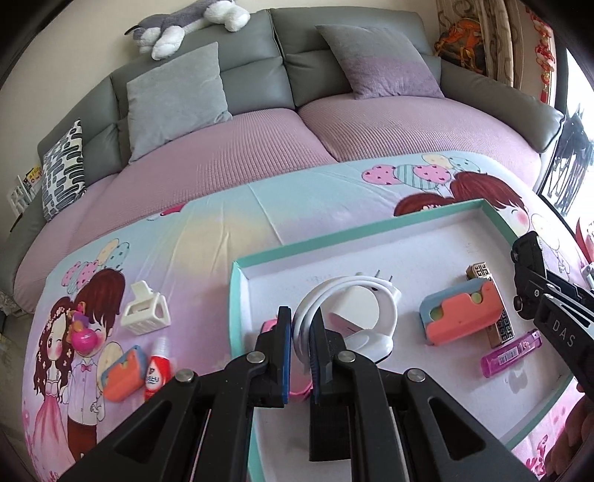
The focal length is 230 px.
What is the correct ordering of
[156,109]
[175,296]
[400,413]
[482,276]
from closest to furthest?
[400,413] < [482,276] < [175,296] < [156,109]

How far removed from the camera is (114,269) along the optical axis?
0.263 m

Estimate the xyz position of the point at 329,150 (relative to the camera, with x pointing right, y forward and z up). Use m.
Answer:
(0.071, 0.446, 0.224)

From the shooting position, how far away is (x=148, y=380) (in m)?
0.150

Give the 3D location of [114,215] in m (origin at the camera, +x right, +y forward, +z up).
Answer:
(-0.423, 0.404, 0.093)

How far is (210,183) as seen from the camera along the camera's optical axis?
1.254ft

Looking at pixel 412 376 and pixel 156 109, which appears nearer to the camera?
pixel 412 376

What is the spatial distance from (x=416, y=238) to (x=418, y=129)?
0.346 meters

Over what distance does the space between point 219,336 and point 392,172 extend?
30.4cm

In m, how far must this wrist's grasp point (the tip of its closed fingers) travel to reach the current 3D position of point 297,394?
0.060

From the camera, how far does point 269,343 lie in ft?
0.292

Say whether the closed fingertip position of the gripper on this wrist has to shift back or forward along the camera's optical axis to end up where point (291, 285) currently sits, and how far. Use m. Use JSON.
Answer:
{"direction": "forward", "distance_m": 0.075}

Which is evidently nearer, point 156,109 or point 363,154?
point 363,154

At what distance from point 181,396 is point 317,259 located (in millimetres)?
171

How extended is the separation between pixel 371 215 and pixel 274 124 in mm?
453

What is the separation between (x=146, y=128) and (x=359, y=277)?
829 millimetres

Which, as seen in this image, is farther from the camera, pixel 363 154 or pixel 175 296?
pixel 363 154

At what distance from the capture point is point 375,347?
10.1cm

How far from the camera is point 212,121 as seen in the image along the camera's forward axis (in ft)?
2.002

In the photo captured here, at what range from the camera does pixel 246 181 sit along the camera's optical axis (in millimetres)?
368

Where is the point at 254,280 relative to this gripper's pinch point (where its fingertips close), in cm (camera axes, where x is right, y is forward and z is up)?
(-3.9, 8.4, 1.1)

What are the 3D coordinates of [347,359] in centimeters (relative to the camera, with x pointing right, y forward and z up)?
(1.9, 7.6, -3.8)

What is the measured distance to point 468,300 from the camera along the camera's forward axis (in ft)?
0.436

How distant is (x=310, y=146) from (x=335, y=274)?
0.331m

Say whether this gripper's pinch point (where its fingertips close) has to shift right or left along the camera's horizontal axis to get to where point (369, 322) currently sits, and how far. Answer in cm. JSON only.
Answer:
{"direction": "right", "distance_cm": 5.0}

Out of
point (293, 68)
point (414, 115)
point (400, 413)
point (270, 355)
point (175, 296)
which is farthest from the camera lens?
point (293, 68)

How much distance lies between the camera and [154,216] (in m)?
0.335
